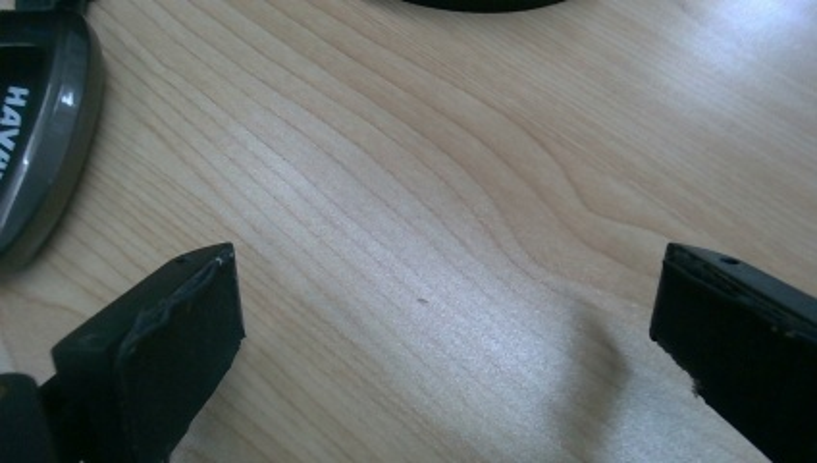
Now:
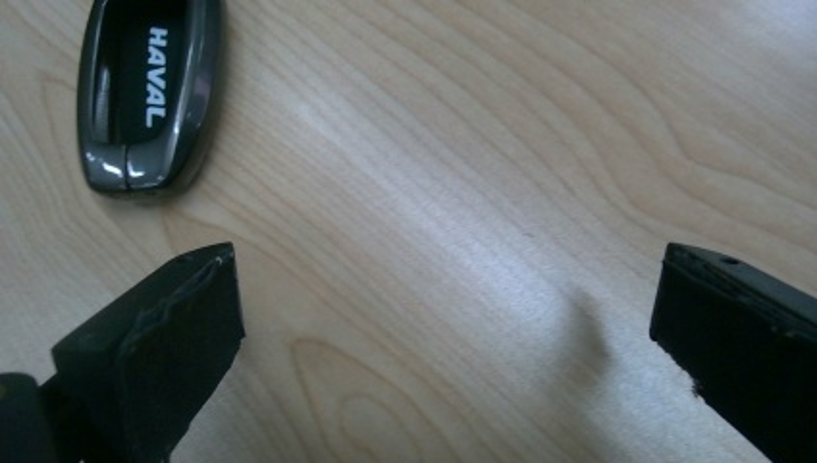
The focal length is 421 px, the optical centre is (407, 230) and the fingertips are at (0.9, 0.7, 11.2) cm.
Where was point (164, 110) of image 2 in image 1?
[6, 170]
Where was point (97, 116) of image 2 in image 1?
out of view
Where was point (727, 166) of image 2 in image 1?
[628, 217]
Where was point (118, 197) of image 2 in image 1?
out of view
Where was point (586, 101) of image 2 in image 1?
[484, 154]
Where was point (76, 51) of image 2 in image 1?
out of view
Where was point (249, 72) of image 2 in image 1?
[125, 133]
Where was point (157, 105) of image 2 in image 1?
[2, 167]
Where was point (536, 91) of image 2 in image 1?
[433, 146]
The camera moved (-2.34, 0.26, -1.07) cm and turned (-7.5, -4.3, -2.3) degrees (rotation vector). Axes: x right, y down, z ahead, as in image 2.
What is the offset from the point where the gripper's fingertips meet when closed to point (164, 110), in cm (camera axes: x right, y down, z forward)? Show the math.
Match in image 1: (6, 170)
Lens distortion: small
Corrected for the turn = (6, 170) rotated by (7.5, 4.3, 2.3) degrees = (56, 103)
Disparity in x = 56 − 164 = -108 px
Pixels from centre = 56 − 407 = -351 px
Depth = (focal length × move right − pixels from centre × move ahead) ÷ disparity = (421 × (-2.34) − (-351) × (-1.07)) ÷ (-108) = (-985.14 − 375.57) ÷ (-108) = -1360.71 ÷ (-108) = 12.6 cm
Right of the camera = (x − centre x) × depth ÷ focal length = (164 − 407) × 12.6 ÷ 421 = -7.3 cm
Down from the camera = (y − centre y) × depth ÷ focal length = (110 − 230) × 12.6 ÷ 421 = -3.6 cm
From the fingertips = (right, down, depth) − fingertips = (-7.3, -3.6, 12.6) − (0.9, 0.7, 11.2) = (-8.2, -4.3, 1.4) cm
Between the fingers? no
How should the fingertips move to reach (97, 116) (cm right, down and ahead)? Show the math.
Match in image 1: out of view, so can't triangulate
Depth ≈ 12.3 cm
Right of the camera ≈ -9.2 cm
Down from the camera ≈ -3.4 cm
From the fingertips = (right, down, depth) − fingertips = (-9.2, -3.4, 12.3) − (0.9, 0.7, 11.2) = (-10.1, -4.1, 1.1) cm
Between the fingers? no
